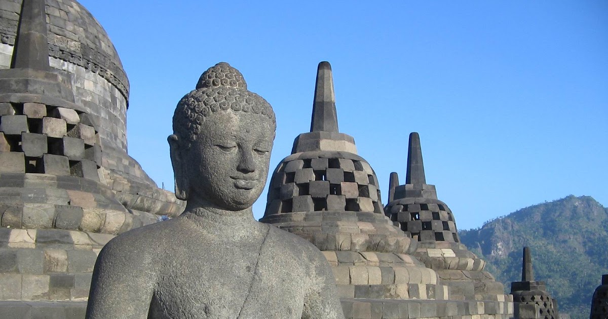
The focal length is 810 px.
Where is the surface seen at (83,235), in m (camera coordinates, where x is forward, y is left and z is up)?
(9.55, 2.60, -0.89)

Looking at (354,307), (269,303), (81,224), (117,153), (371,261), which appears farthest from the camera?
(117,153)

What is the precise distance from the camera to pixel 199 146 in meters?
4.23

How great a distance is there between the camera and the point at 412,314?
12648mm

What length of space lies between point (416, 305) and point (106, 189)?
5.20 meters

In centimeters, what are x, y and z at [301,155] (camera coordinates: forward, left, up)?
(1509, 4, 8)

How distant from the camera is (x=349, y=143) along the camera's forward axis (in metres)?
15.6

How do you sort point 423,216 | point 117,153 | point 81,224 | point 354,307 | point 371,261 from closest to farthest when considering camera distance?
point 81,224
point 354,307
point 371,261
point 117,153
point 423,216

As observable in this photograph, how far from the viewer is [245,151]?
13.8 ft

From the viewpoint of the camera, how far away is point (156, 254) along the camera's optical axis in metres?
3.88

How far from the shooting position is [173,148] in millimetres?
4422

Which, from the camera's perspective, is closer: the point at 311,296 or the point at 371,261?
the point at 311,296

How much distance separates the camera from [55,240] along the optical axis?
9.24m

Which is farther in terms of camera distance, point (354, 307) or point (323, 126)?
point (323, 126)

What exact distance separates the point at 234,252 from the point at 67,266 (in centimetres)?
559

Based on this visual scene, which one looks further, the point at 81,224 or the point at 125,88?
the point at 125,88

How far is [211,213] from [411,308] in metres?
8.93

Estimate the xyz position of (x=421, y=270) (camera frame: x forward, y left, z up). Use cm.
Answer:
(1452, -211, -198)

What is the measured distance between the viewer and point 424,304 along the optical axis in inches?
515

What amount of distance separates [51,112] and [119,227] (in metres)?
1.93

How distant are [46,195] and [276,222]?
5.54 m

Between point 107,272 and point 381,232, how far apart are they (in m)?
10.9

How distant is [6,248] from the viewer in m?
8.77
